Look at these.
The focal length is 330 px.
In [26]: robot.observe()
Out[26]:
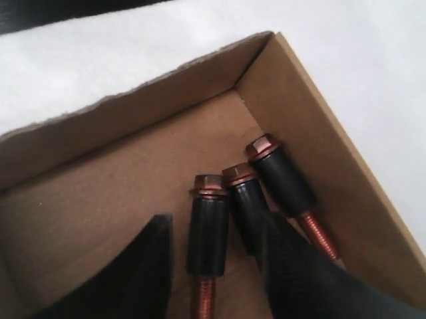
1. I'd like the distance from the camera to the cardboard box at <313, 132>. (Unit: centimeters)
14.8cm.
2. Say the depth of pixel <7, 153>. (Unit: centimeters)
10.8cm.
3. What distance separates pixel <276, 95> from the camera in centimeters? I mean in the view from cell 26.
15.8cm.
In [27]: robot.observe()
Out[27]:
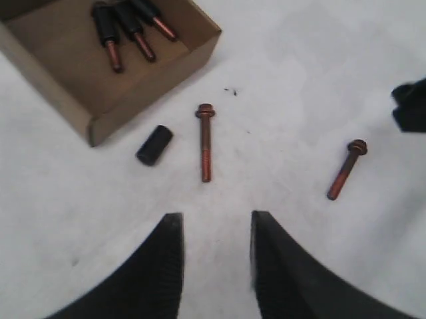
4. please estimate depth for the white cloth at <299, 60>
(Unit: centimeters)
38.1cm.
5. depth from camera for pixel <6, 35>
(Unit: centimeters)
24.5cm.
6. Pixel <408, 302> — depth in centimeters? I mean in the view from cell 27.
30.3cm.
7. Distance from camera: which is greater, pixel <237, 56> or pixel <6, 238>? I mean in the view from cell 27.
Pixel <237, 56>.
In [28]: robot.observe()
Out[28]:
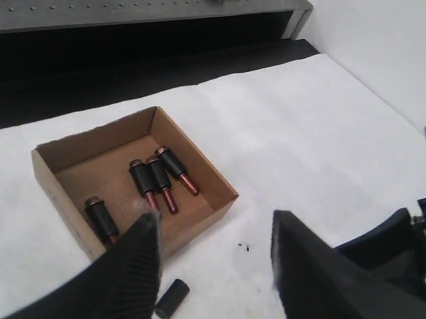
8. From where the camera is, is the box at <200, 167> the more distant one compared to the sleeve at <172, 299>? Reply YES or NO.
YES.
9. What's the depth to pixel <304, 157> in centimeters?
49.0cm.
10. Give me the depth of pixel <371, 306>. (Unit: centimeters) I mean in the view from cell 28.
6.3cm.
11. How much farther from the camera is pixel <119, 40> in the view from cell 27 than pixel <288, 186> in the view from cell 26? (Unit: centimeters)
15.6cm.
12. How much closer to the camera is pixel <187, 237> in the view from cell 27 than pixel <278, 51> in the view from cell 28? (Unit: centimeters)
40.3cm.
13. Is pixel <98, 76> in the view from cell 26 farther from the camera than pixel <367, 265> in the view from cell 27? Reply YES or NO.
NO.
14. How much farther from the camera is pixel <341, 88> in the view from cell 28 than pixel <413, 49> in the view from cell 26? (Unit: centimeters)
41.4cm.
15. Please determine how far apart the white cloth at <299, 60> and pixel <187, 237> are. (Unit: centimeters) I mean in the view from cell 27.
23.9cm.
